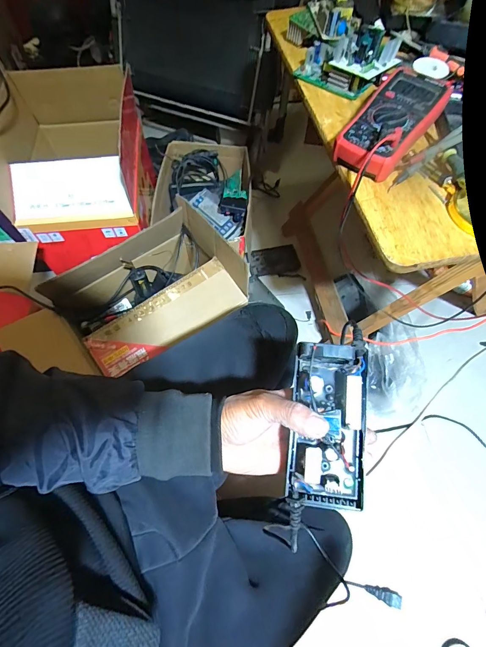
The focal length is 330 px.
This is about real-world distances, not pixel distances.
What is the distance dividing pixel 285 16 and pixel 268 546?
922 mm

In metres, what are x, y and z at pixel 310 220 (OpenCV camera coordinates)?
(0.214, -0.327, 1.057)

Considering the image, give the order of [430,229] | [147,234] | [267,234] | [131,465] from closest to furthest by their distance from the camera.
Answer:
[131,465]
[430,229]
[147,234]
[267,234]

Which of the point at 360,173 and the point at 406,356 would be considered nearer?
the point at 360,173

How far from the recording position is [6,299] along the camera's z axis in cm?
65.3

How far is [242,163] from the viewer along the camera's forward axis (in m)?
1.053

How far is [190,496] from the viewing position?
1.259 ft

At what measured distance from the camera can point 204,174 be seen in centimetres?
104.1

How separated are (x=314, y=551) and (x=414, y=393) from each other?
16.61 inches

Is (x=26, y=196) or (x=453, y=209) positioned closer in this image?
(x=453, y=209)

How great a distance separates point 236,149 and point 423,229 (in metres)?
0.773

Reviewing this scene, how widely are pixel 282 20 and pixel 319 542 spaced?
918 millimetres

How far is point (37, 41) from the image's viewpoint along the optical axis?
1.192 m

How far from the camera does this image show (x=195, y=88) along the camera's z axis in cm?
99.0

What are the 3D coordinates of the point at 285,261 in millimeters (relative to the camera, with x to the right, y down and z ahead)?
(137, -196, 1064)

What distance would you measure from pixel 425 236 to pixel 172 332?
45.1 cm

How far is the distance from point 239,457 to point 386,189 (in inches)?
15.37

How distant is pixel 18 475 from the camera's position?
0.292 metres

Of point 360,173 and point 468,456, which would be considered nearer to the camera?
point 360,173

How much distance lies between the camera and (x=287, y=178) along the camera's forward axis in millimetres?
1301

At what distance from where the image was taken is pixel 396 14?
59.8 centimetres

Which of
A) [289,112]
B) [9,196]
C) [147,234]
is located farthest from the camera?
[289,112]

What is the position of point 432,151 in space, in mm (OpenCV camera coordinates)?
(250, -226, 439)
